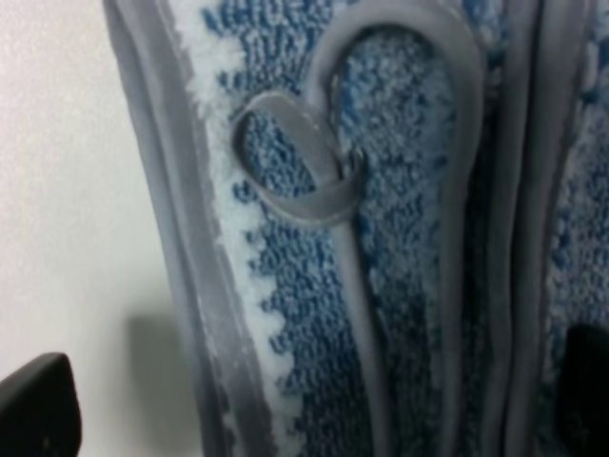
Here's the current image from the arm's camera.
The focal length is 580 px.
Find the depth of the spot at pixel column 71, row 138.
(A) 12.1 centimetres
(B) 18.6 centimetres
(C) 7.9 centimetres
=> A
What depth does the camera see the spot at pixel column 141, row 388 at?
(A) 20.8 centimetres
(B) 13.9 centimetres
=> B
distance from camera to the spot at pixel column 106, row 203?
(A) 7.3 centimetres
(B) 21.5 centimetres
(C) 12.6 centimetres
(D) 36.9 centimetres
=> C
From the camera, how far is the spot at pixel column 69, row 284?
(A) 23.0 centimetres
(B) 12.9 centimetres
=> B
How far away from the viewer does the spot at pixel column 166, row 396 sit?
(A) 14.0 centimetres
(B) 36.0 centimetres
(C) 22.5 centimetres
=> A
The spot at pixel column 169, row 352 is how far from the camera?
(A) 4.0 centimetres
(B) 25.4 centimetres
(C) 7.4 centimetres
(D) 13.7 centimetres
=> D
